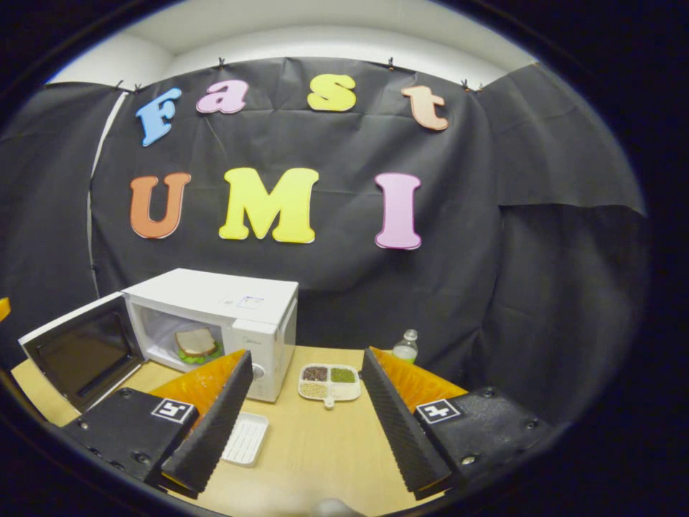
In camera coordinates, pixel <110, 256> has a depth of 720 mm.
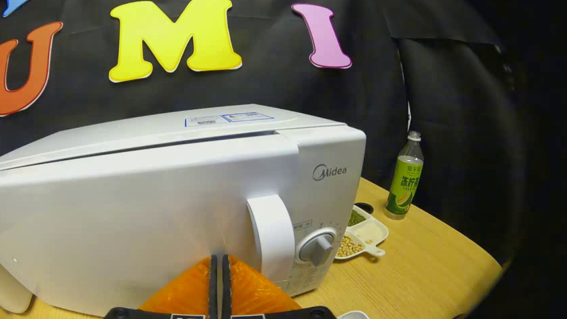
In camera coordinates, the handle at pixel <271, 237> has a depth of 115 mm.
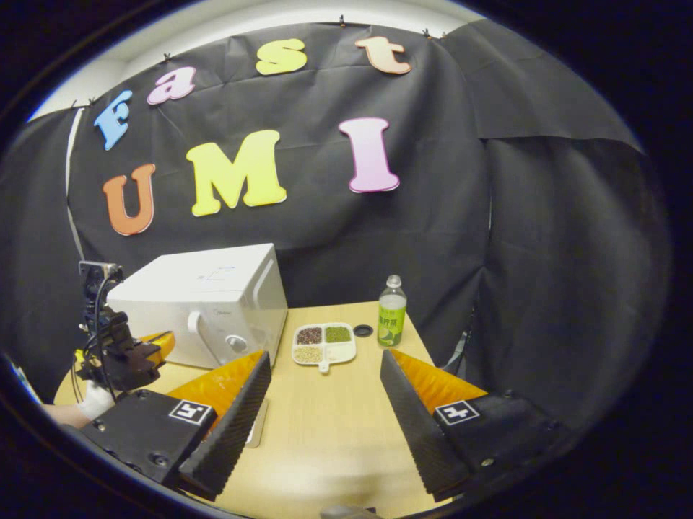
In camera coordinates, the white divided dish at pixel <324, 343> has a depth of 549 mm.
